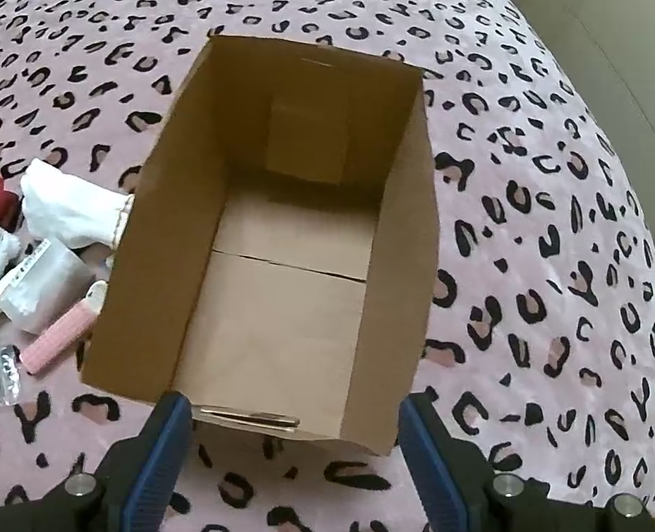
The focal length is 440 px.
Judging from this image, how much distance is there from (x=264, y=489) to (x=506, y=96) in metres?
0.513

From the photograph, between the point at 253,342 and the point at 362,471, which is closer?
the point at 362,471

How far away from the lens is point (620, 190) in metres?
0.463

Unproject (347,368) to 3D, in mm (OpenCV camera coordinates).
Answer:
(17, 82, 342)

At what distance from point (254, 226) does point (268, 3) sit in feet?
1.239

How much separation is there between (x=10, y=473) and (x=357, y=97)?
410 mm

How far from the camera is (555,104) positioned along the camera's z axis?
505 millimetres

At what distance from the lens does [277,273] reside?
0.367 meters

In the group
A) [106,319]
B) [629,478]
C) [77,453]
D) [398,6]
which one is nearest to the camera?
[106,319]

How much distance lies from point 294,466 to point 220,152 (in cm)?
25.6

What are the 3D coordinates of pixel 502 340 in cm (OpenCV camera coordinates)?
(16.1, 6.6, 37.0)

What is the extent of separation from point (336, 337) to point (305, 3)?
1.574 feet

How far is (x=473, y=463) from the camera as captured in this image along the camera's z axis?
0.086m

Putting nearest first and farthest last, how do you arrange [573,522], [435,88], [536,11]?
[573,522], [435,88], [536,11]

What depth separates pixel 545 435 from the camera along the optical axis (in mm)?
339

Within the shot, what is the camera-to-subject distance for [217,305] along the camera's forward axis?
1.149 feet

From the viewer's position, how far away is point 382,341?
0.268 metres

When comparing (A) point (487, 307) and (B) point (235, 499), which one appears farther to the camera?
(A) point (487, 307)

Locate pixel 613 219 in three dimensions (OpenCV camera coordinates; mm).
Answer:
(349, -59, 442)

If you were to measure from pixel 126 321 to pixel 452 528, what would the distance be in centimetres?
19.9

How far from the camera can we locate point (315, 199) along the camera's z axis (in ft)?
1.295

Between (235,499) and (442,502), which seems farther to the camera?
(235,499)

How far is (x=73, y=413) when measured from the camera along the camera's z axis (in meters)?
0.301
